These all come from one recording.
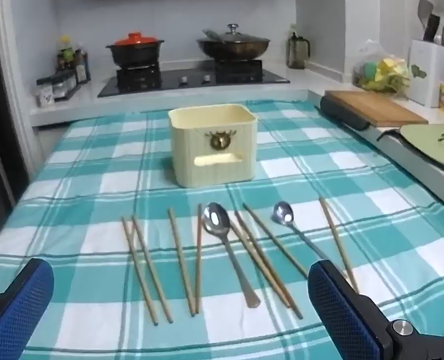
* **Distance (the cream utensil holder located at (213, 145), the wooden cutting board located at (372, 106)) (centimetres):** 56.3
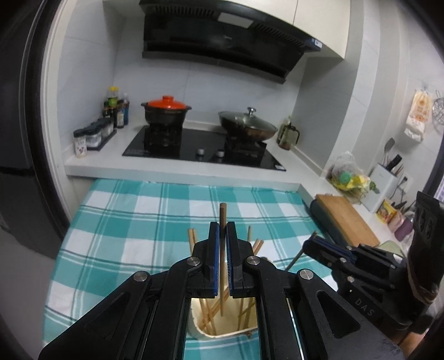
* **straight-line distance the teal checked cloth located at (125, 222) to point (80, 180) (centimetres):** 34.2
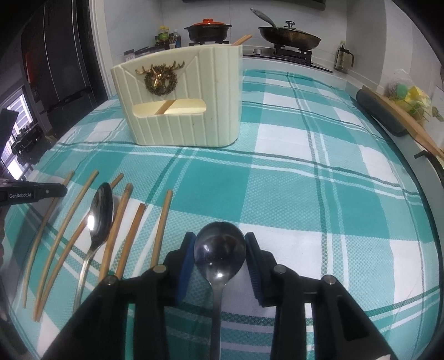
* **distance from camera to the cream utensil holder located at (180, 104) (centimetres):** 16.8
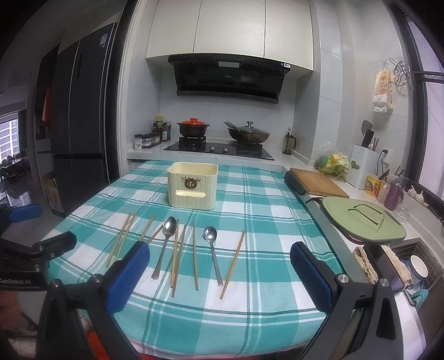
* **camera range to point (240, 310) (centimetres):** 24.9
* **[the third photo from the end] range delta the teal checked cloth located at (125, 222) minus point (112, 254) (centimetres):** 9.2
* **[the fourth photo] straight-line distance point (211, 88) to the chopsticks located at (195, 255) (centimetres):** 131.8
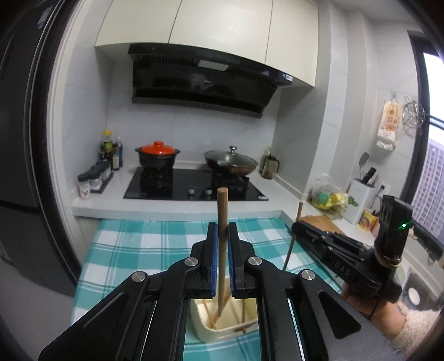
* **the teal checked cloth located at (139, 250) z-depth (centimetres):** 51.2
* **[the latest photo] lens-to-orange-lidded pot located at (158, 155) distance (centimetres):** 79.6
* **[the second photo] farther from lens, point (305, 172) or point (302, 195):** point (305, 172)
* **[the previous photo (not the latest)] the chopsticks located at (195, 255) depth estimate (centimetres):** 37.1
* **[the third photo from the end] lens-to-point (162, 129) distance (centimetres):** 19.7
